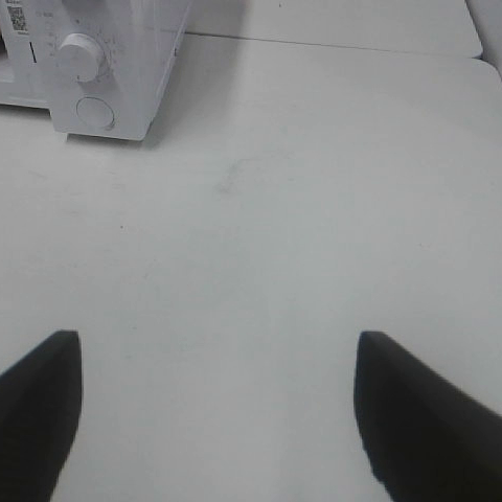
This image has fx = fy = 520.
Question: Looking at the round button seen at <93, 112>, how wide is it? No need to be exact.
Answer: 4 centimeters

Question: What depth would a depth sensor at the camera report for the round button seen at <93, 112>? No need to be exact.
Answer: 50 centimeters

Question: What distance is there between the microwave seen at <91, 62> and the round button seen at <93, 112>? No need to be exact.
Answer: 7 centimeters

